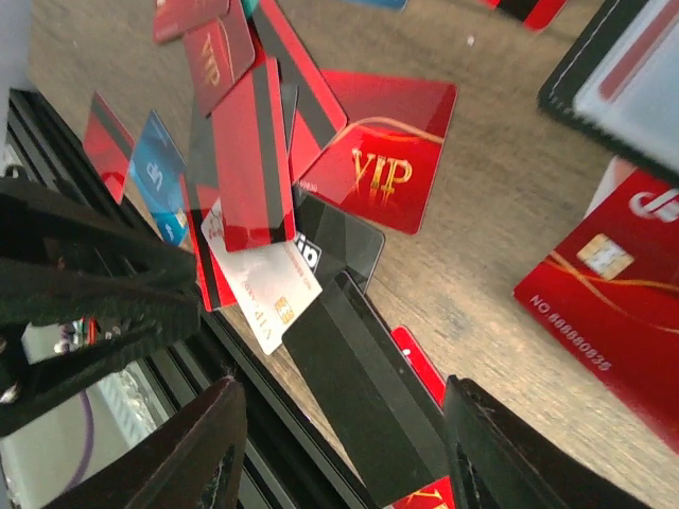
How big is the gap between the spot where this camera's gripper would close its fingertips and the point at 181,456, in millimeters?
41

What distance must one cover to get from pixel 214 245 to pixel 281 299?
0.058m

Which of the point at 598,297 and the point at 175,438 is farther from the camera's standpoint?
the point at 598,297

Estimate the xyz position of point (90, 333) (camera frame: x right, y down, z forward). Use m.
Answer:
(-0.206, 0.066, 0.342)

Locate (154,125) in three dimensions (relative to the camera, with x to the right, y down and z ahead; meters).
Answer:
(-0.120, -0.085, 0.270)

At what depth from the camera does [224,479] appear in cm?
8.5

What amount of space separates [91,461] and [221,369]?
245mm

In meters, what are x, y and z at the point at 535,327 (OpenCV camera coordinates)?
(0.061, 0.022, 0.127)

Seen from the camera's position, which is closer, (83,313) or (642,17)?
(642,17)

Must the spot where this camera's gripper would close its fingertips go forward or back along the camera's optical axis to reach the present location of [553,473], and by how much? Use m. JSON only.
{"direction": "back", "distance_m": 0.039}

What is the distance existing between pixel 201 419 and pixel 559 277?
10.4 cm

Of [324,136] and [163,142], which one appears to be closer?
[324,136]

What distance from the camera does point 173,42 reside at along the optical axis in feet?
0.818

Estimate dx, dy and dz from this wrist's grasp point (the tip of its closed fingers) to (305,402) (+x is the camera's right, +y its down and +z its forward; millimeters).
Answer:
(-17, 35, 100)

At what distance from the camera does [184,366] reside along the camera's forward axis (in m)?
0.269

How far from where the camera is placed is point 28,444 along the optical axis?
484mm

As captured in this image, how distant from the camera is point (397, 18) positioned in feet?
0.493

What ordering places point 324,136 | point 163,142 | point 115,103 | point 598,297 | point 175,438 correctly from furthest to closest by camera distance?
point 115,103 > point 163,142 > point 324,136 > point 598,297 > point 175,438

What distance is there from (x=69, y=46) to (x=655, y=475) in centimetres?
47.2

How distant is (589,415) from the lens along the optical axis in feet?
0.388

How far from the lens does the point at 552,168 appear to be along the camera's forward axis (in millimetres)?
121

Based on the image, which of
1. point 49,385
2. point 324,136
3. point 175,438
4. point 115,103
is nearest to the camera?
point 175,438

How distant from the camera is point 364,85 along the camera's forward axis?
0.161 m

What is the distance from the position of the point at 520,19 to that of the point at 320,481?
207 mm

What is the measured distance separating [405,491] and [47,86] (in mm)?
475

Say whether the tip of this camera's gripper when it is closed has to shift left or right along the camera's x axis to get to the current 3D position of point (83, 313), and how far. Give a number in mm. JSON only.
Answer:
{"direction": "left", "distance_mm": 84}

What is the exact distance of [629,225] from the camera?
0.109 m
